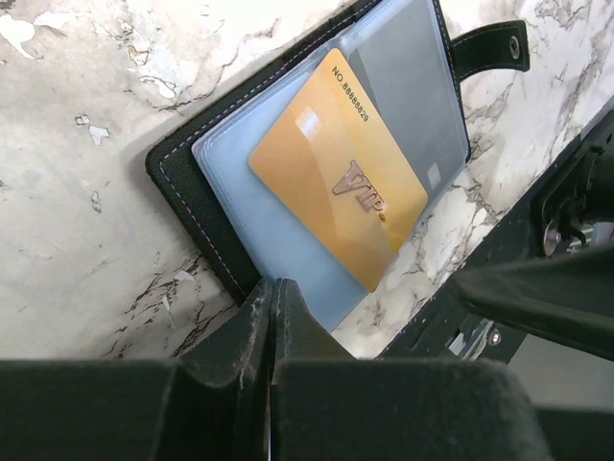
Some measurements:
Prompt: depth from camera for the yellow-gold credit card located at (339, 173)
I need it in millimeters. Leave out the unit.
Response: 154

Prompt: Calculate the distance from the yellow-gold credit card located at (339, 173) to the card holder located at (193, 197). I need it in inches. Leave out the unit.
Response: 2.2

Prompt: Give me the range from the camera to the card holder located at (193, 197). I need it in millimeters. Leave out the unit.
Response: 121

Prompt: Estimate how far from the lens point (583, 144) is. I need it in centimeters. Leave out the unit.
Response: 36.0

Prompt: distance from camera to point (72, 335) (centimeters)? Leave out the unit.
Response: 11.2

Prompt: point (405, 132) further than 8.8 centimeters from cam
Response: Yep.

